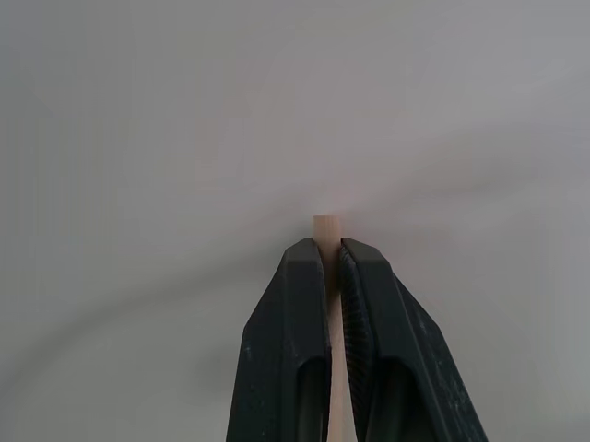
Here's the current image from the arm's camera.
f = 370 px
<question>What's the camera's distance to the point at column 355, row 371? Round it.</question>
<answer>7 centimetres</answer>
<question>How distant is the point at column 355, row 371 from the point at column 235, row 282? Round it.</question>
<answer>5 centimetres</answer>
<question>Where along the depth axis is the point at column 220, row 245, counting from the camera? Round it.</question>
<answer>11 centimetres</answer>
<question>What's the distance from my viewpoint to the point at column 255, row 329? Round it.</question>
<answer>7 centimetres</answer>
